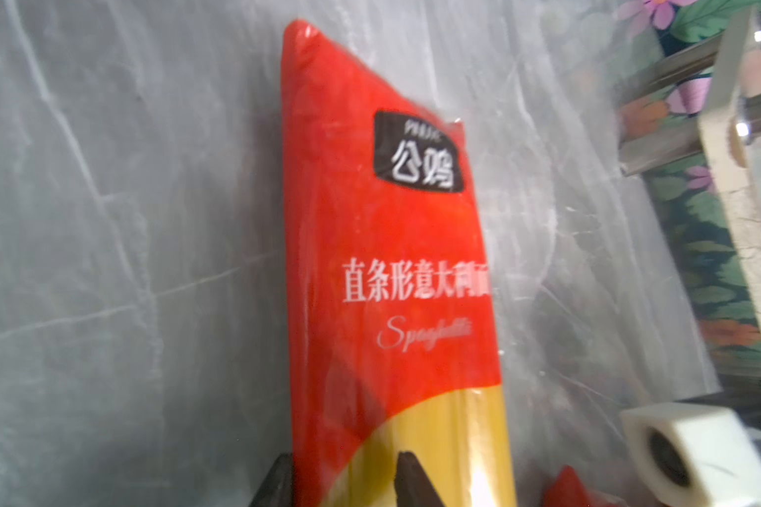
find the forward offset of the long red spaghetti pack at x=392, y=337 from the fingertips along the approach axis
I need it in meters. 0.016 m.
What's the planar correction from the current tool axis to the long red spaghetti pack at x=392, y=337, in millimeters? Right by 11 mm / up by 31 mm.
